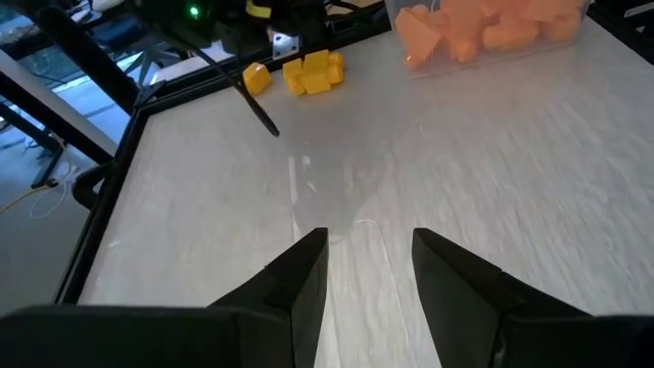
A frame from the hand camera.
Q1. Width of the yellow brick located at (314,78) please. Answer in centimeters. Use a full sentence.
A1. A gripper closing on the yellow brick located at (314,78) needs an opening of about 3.8 cm.

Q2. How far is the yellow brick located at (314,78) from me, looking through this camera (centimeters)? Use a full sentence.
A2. The estimated depth of the yellow brick located at (314,78) from the camera is 48.6 cm.

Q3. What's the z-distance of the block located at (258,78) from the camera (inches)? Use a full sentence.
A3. The range from the camera to the block located at (258,78) is 21.5 in.

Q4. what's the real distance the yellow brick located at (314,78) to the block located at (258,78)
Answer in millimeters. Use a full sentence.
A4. The real-world distance between the yellow brick located at (314,78) and the block located at (258,78) is approximately 115 mm.

